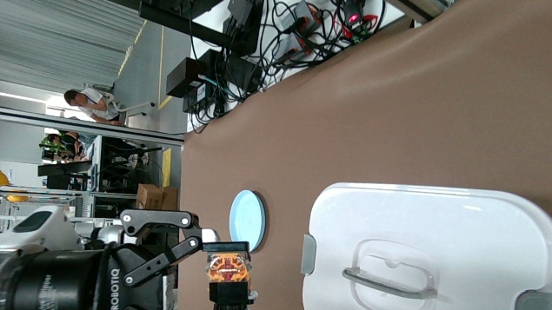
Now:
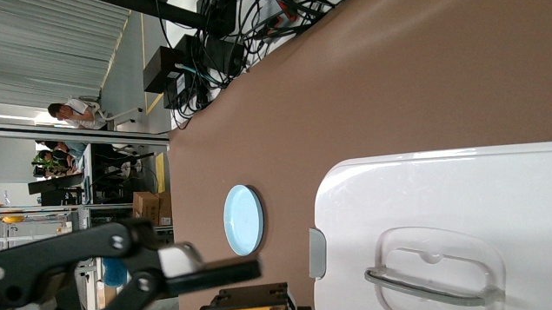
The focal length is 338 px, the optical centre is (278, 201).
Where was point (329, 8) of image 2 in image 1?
[339, 49]
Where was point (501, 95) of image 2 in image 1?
[463, 144]
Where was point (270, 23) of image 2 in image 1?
[288, 53]
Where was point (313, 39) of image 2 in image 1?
[323, 74]
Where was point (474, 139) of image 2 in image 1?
[441, 175]
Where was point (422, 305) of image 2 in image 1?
[383, 298]
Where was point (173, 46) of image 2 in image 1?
[198, 57]
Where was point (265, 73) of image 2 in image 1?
[279, 95]
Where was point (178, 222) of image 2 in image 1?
hidden
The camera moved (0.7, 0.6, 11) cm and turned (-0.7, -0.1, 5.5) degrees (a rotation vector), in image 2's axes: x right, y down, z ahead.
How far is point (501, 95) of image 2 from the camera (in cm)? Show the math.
Same point in image 1: (463, 144)
Lens distortion: small
With the camera's turn undone = (463, 144) rotated by (0.7, 0.1, -5.5) degrees = (458, 122)
Disparity in x = 458 - 501 = -43 px
Pixels from centre = 458 - 278 = 180 px
Depth = (focal length * move right - pixels from centre * move ahead) / disparity = (338 * 0.7 - 180 * 11) / (-43) = (236.6 - 1980) / (-43) = -1743.4 / (-43) = 40.5 cm
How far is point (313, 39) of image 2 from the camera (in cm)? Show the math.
Same point in image 1: (323, 74)
Lens distortion: small
With the camera's turn undone = (323, 74) rotated by (0.7, 0.1, -5.5) degrees = (311, 65)
Disparity in y = 65 - 39 = 26 px
Pixels from centre = 65 - 201 = -136 px
Depth = (focal length * move down - pixels from centre * move ahead) / disparity = (338 * 0.6 - (-136) * 11) / 26 = (202.8 - (-1496)) / 26 = 1698.8 / 26 = 65.3 cm
